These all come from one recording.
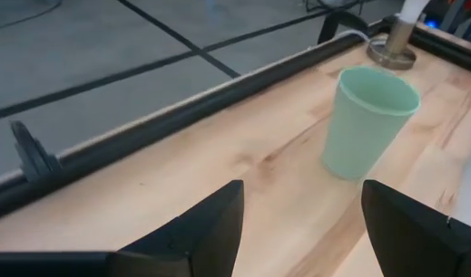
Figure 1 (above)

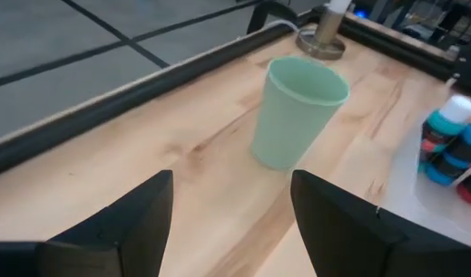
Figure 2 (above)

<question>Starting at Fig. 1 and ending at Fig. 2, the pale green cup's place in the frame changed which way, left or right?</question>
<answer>Left</answer>
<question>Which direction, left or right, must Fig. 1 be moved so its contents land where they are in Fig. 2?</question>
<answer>Left</answer>
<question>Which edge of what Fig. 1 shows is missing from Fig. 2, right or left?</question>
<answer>Left</answer>
